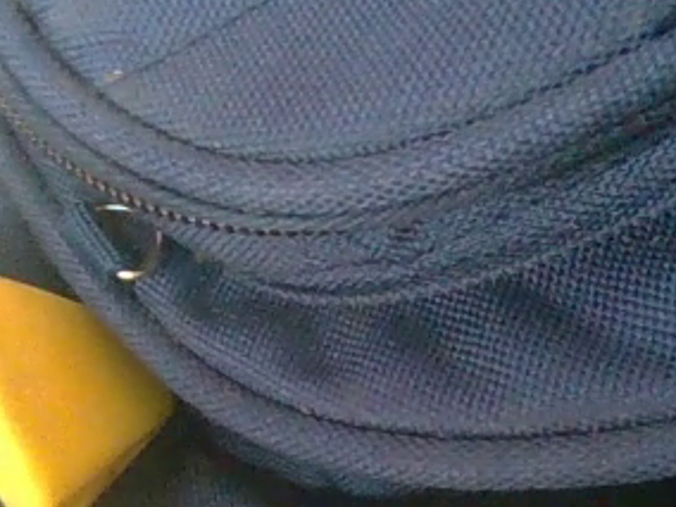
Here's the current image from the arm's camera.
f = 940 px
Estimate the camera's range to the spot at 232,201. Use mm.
90 mm

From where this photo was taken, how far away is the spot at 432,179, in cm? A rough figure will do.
8 cm

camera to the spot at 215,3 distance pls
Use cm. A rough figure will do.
10 cm

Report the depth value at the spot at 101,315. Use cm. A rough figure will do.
11 cm

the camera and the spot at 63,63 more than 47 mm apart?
yes

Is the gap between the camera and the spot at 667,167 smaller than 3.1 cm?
no

